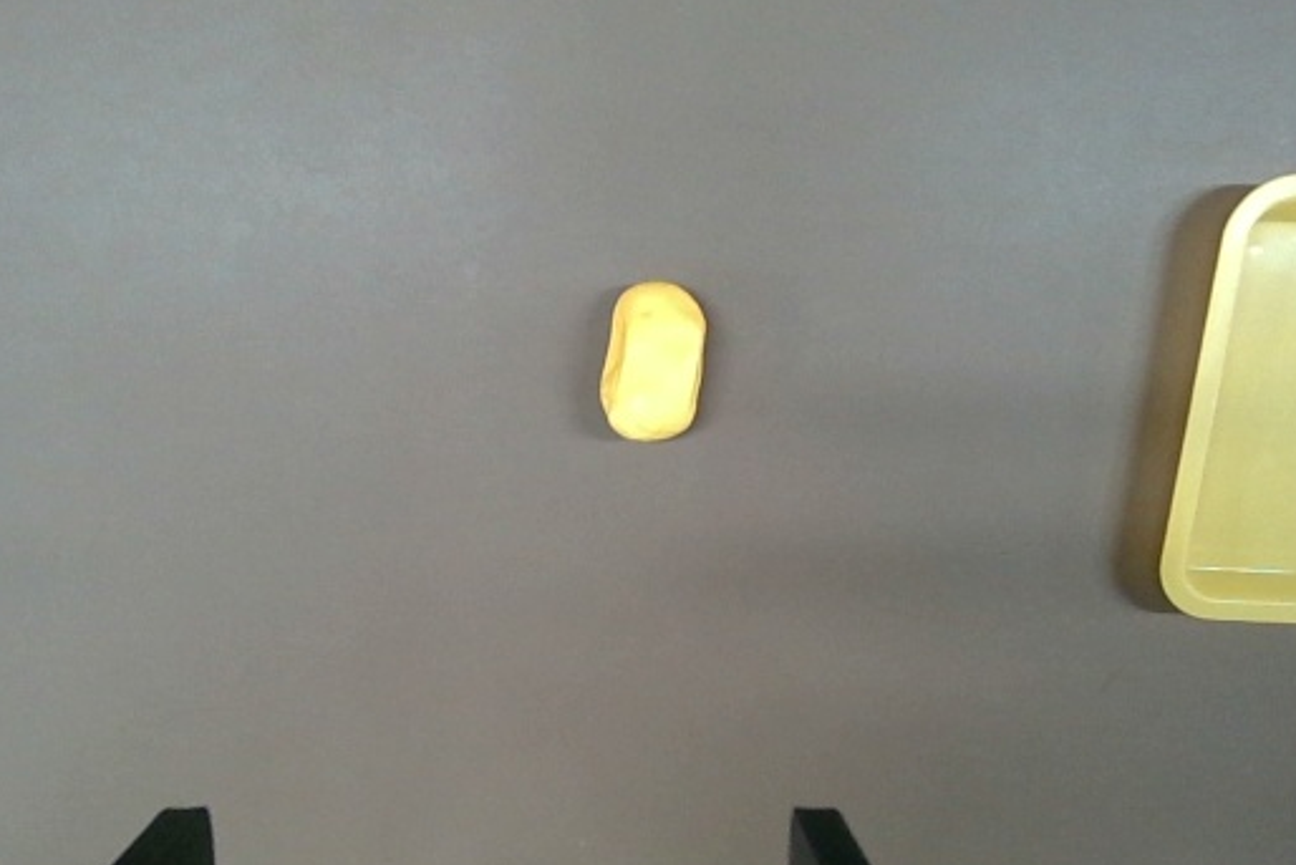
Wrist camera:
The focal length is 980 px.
[request] how far away is the potato at (654, 364) from the camera in this shot
In centimetres, please.
[reply] 55.8 centimetres.
[request] Please report the distance between the lens and the tray at (1274, 409). In centimetres, please.
[reply] 59.4 centimetres.
[request] How long would the potato at (654, 364) be if I held it up to a ruler? In centimetres, please.
[reply] 9.3 centimetres.
[request] Would a 2.4 centimetres slot accommodate the potato at (654, 364) widthwise? Answer yes or no.
[reply] No.
